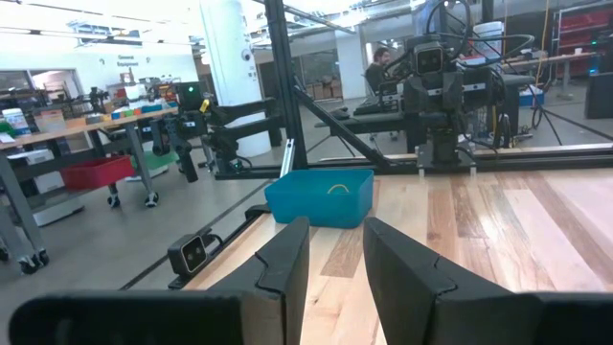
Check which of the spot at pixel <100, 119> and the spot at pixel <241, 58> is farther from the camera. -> the spot at pixel <241, 58>
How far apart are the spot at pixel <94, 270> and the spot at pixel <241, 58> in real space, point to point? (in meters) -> about 2.53m
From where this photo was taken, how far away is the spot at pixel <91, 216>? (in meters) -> about 3.32m
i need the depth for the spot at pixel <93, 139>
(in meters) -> about 3.26m
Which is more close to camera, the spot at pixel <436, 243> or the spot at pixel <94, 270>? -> the spot at pixel <436, 243>
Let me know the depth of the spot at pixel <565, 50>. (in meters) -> about 3.78m
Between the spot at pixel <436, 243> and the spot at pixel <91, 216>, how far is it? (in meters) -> about 3.83m
